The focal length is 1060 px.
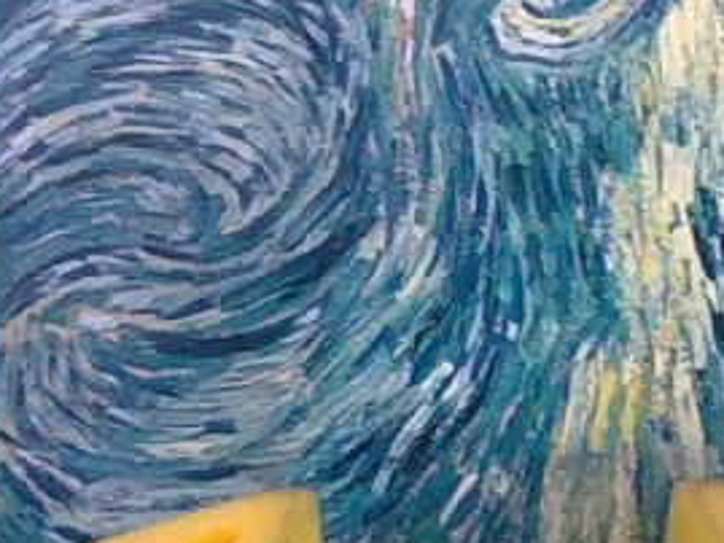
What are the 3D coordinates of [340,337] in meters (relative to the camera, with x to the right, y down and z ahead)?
(-0.002, 0.006, 0.108)

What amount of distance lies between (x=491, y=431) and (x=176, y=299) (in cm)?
3.6

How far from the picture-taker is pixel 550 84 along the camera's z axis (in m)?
0.112

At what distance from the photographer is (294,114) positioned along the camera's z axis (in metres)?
0.118

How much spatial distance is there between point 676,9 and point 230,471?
0.222 ft

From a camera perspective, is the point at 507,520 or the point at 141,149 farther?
the point at 141,149

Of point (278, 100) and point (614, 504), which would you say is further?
point (278, 100)

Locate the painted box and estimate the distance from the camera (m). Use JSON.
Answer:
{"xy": [504, 41], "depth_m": 0.115}

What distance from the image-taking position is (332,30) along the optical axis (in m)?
0.119

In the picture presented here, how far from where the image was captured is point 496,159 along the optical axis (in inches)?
4.36

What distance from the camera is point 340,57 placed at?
118 mm

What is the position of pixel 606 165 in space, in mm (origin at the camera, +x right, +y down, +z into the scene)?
(26, -11, 108)

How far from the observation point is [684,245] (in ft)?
0.341

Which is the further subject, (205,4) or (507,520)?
(205,4)

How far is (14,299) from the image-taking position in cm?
11.7

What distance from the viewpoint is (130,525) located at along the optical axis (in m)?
0.106

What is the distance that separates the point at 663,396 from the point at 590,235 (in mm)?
18

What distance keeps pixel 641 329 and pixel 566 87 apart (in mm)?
28
